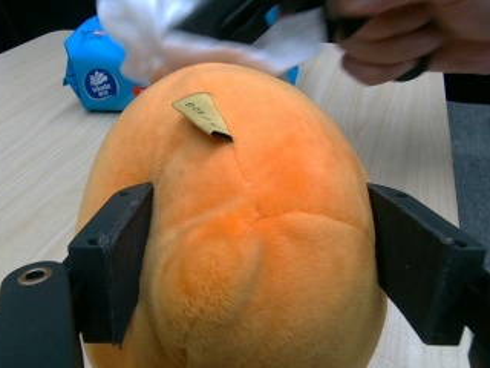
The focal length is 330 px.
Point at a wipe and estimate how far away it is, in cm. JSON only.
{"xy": [164, 49], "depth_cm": 11.9}
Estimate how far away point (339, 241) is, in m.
0.077
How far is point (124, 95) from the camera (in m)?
0.305
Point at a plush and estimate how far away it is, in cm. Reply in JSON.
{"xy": [262, 296], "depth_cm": 7.1}
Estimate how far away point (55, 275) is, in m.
0.063
